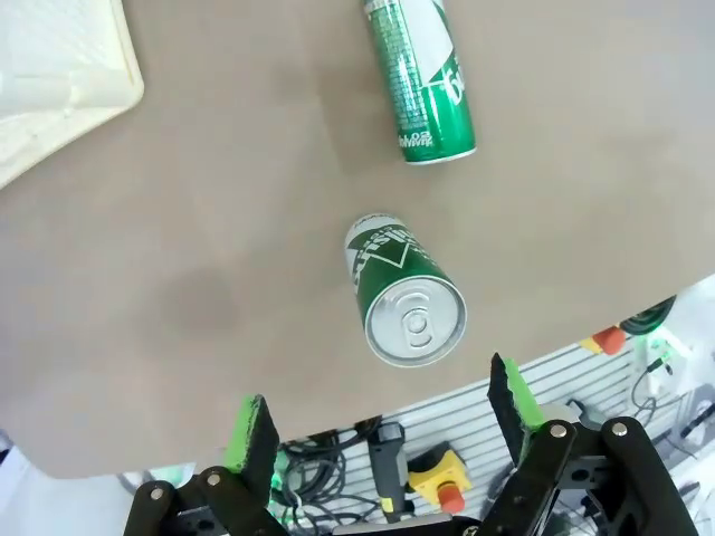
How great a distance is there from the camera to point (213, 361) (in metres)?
0.337

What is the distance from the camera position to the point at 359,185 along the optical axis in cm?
29.6

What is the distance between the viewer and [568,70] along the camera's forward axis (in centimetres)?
27.5

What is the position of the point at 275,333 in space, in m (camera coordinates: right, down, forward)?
(-0.070, 0.049, 0.333)

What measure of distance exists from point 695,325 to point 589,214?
0.373 meters

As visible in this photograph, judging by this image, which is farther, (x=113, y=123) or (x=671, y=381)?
(x=671, y=381)

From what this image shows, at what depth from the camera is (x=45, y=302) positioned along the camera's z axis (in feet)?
0.978

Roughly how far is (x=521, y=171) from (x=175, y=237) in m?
0.280

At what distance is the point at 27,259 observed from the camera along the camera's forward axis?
0.281m

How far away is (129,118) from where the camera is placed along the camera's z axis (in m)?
0.256

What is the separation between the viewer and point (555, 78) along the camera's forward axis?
277 mm

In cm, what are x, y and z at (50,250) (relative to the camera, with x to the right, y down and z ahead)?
(-27.0, -2.1, 28.2)

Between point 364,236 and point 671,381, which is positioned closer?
point 364,236

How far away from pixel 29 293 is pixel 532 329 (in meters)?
0.485

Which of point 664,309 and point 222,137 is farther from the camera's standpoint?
point 664,309

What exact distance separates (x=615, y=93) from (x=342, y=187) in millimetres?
259

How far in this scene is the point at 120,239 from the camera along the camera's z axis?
28.8 centimetres

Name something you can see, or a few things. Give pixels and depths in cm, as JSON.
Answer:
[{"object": "shopping basket", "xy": [56, 77], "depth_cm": 14.1}, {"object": "standing can", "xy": [402, 293], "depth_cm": 18.9}]
